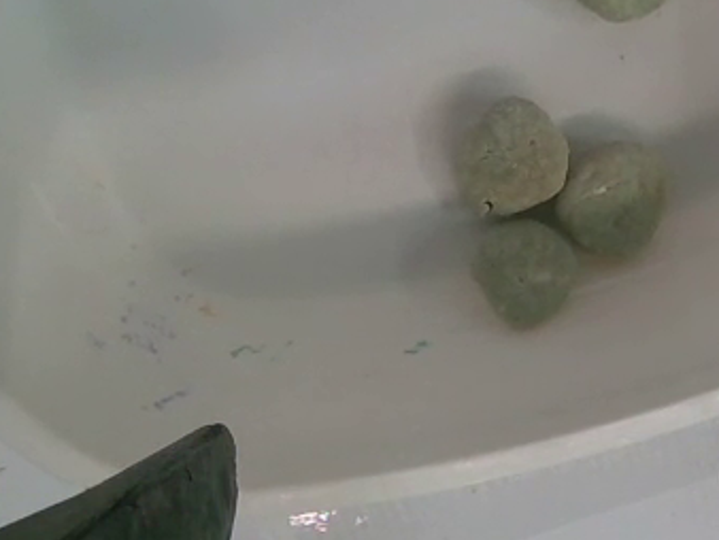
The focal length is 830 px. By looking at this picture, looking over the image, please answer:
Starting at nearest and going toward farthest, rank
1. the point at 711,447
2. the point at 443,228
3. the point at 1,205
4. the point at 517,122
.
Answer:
the point at 1,205
the point at 517,122
the point at 443,228
the point at 711,447

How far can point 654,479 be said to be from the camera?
0.282 m

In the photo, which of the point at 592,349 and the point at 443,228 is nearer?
the point at 592,349

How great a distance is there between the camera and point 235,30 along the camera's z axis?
0.237 meters

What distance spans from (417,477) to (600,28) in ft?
0.473

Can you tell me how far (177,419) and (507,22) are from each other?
0.142m

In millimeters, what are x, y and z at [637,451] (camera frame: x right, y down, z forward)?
(98, 64, 279)

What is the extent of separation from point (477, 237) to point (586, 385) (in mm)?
65

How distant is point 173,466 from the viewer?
0.409ft

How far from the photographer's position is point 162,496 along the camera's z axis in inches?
4.66

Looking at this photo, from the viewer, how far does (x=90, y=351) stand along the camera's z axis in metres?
0.212

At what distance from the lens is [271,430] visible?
207 millimetres

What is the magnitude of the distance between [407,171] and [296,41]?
47mm

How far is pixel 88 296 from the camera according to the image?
22.8 cm

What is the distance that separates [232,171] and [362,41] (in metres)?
0.052

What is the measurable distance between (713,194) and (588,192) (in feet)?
0.160

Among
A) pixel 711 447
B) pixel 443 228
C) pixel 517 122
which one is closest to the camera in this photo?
pixel 517 122

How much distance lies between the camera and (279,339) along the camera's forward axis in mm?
248

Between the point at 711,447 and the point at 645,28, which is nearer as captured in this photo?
the point at 645,28

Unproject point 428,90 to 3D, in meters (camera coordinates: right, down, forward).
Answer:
(0.021, -0.052, 0.244)

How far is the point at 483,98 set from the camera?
0.807ft

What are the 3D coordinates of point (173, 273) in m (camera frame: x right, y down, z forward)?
(-0.053, 0.001, 0.250)

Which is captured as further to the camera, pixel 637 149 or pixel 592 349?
pixel 637 149
